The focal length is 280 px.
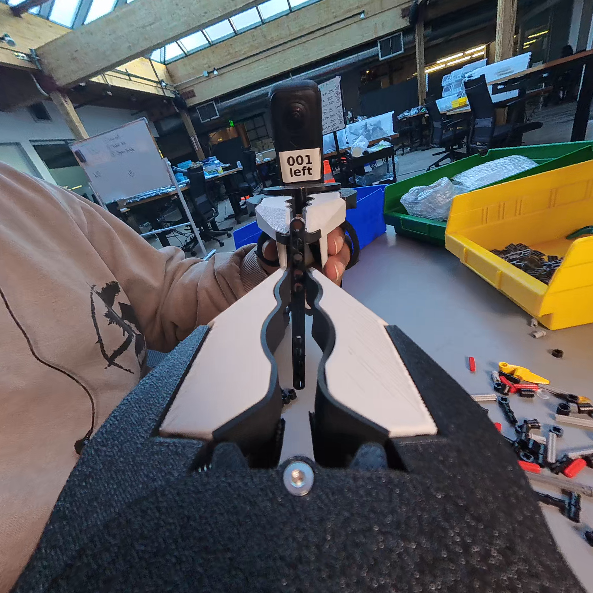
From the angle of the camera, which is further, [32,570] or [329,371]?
[329,371]

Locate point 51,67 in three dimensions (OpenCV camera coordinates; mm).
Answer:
(-3946, -3698, 4602)

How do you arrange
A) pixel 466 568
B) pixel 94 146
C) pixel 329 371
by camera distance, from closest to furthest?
pixel 466 568, pixel 329 371, pixel 94 146

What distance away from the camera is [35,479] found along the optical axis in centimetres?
21.2

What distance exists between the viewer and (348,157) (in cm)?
253.0

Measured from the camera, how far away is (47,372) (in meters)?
0.249

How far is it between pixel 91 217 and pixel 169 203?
3.797 metres

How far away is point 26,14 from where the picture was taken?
4471 mm

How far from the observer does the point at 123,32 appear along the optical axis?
4326mm

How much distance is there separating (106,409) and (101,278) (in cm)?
14.6

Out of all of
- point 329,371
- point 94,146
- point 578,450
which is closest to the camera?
point 329,371

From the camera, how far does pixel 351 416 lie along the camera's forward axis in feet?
0.218

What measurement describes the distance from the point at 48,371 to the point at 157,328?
0.488 feet

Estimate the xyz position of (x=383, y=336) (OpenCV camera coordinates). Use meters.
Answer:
(0.028, 0.013, 0.090)

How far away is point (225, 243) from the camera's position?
393.1cm

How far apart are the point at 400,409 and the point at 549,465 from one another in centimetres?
19.7

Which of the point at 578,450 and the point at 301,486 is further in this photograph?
the point at 578,450

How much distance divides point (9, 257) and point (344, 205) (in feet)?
0.968

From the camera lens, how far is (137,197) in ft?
10.664

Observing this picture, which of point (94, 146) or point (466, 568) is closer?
point (466, 568)

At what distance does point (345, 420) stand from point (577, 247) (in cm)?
27.1

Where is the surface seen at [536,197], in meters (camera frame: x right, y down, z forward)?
(0.342, -0.142, 0.392)

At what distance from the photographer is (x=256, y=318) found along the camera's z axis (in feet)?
0.323
